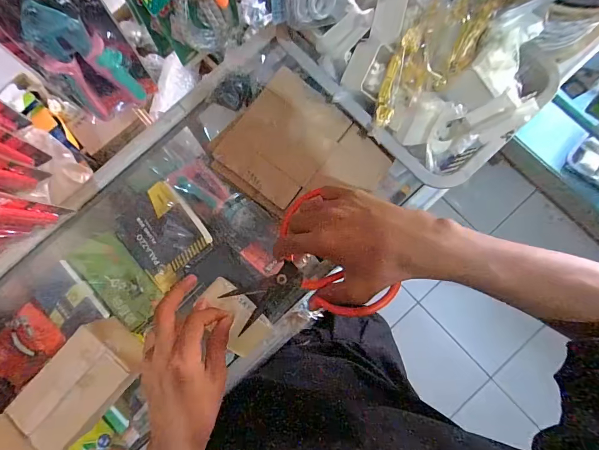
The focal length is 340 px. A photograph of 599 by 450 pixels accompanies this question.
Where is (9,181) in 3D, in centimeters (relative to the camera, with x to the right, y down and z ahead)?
(-28.3, -4.2, 30.9)

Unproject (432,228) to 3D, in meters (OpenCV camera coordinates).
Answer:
(0.118, 0.004, 0.323)

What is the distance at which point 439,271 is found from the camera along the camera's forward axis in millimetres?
326

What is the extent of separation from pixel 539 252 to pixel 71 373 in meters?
0.50

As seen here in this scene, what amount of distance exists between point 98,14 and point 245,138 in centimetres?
21.7

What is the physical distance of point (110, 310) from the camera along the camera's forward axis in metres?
0.59

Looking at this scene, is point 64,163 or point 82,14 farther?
point 64,163

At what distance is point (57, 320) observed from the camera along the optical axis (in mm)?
597

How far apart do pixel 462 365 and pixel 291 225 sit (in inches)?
60.49

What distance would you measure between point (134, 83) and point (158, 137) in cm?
13.2

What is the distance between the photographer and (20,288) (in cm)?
60.8

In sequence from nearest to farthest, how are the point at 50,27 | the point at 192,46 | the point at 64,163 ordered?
the point at 50,27 → the point at 192,46 → the point at 64,163

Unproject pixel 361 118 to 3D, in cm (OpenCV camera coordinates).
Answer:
(7.6, -13.6, 45.2)

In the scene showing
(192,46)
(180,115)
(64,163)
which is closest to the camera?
(192,46)

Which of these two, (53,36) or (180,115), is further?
(180,115)

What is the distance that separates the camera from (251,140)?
0.48 m

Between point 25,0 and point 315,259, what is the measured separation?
1.081 ft

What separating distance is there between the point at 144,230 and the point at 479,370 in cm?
150.5

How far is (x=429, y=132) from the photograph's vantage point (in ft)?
1.45

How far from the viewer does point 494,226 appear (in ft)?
5.77

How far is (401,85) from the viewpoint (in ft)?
1.42

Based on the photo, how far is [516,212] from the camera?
1.65 metres
